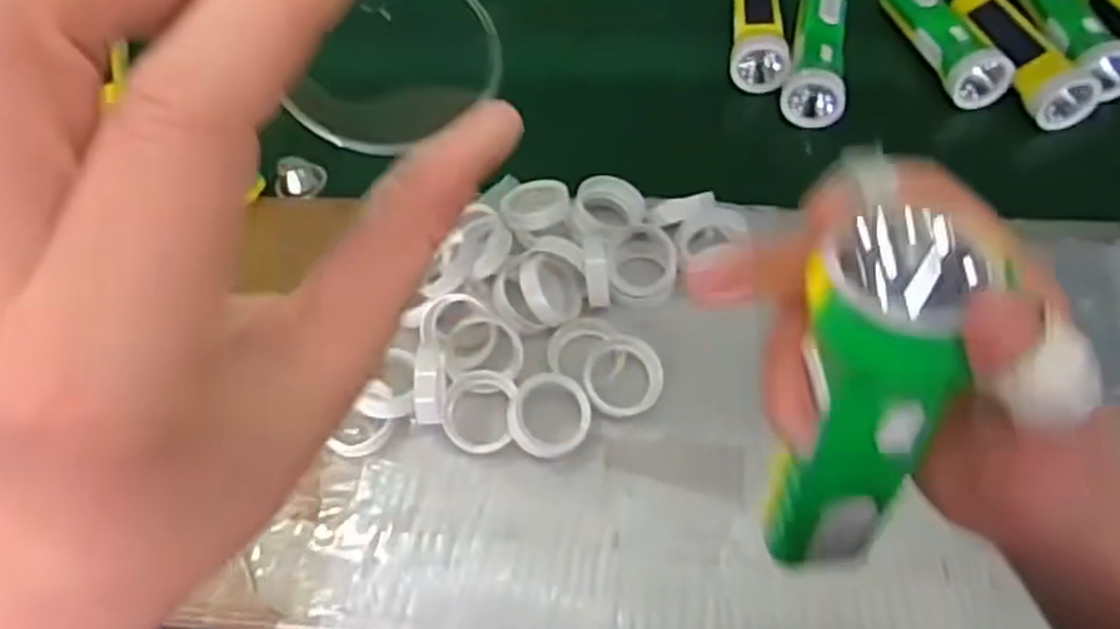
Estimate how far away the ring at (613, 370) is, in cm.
54.2
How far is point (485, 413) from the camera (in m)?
0.523
